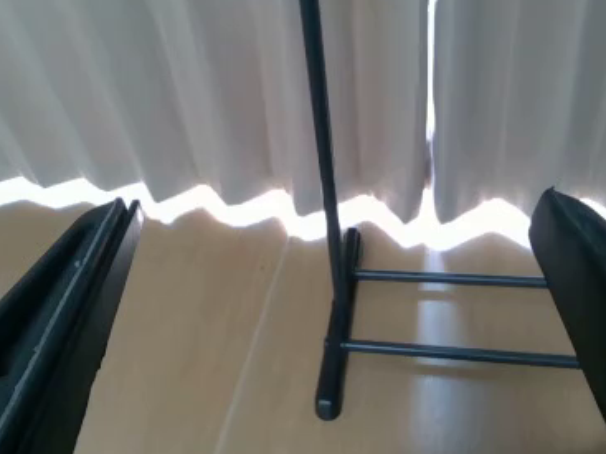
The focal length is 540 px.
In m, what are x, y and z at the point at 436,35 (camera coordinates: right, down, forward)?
(0.210, -0.302, 0.862)

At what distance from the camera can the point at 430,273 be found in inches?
39.94

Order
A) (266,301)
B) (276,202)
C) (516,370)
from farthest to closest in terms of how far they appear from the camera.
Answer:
(276,202)
(266,301)
(516,370)

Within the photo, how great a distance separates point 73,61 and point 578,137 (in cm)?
96.0

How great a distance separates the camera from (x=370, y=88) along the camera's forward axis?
98.3 cm

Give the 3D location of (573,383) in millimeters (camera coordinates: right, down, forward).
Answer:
(415, 241, 831)

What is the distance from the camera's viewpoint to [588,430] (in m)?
0.775

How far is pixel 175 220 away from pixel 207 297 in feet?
0.849

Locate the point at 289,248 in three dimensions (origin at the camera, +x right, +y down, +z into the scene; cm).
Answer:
(-2.8, 4.4, 112.4)

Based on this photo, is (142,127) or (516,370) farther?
(142,127)

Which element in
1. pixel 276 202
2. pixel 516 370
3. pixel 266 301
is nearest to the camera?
pixel 516 370

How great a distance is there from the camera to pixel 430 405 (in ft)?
2.753

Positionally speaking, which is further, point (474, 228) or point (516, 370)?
point (474, 228)

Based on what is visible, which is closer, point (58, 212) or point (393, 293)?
point (393, 293)

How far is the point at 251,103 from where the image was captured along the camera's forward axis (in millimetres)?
1063

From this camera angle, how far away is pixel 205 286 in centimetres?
108.7

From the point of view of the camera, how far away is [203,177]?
1.245 meters

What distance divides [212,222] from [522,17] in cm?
73.1

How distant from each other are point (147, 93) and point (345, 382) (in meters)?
0.688

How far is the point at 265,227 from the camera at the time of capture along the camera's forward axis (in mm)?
1181

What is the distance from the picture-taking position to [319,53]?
651 millimetres

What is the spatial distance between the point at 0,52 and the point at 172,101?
14.25 inches

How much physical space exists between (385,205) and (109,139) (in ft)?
2.064
